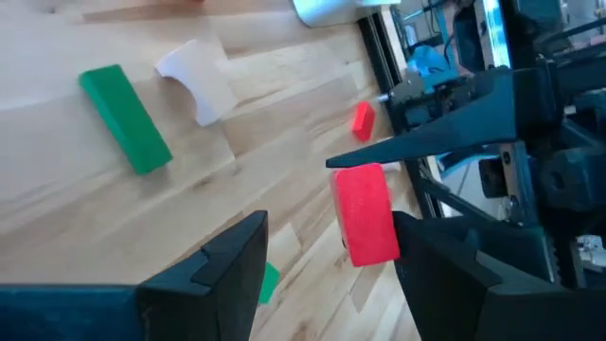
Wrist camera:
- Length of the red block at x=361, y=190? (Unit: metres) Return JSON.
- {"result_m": 0.033}
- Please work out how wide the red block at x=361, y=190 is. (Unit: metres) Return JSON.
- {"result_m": 0.018}
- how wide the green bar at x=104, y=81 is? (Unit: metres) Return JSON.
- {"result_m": 0.027}
